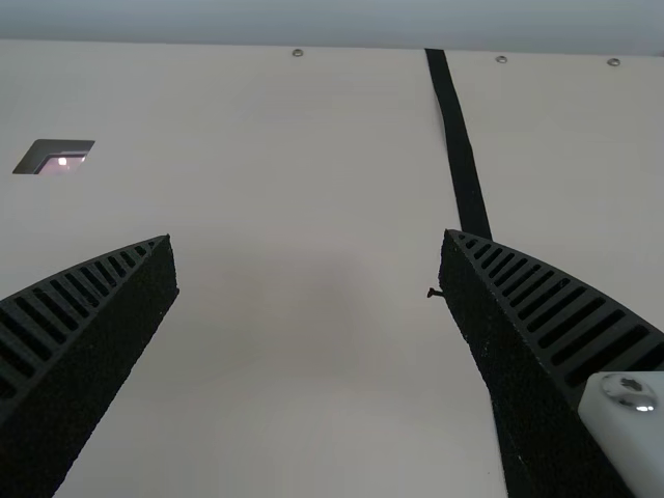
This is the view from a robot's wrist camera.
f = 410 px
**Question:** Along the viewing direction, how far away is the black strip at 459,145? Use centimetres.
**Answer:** 41.1 centimetres.

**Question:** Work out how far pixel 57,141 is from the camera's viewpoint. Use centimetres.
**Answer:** I'd estimate 41.4 centimetres.

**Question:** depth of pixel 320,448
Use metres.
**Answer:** Depth: 0.244 metres.

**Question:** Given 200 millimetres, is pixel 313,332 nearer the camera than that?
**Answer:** no

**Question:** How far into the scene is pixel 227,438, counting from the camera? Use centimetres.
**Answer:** Somewhere near 24.6 centimetres.

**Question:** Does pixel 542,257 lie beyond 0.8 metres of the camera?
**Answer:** no

